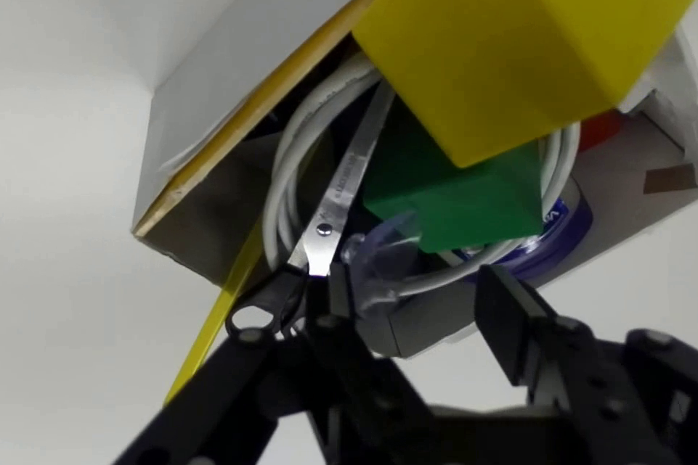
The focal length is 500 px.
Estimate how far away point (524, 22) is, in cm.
9.8
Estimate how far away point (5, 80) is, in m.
0.24
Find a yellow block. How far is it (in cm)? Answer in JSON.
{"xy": [499, 62], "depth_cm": 10.7}
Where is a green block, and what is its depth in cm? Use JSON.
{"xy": [470, 200], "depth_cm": 17.2}
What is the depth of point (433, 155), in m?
0.17
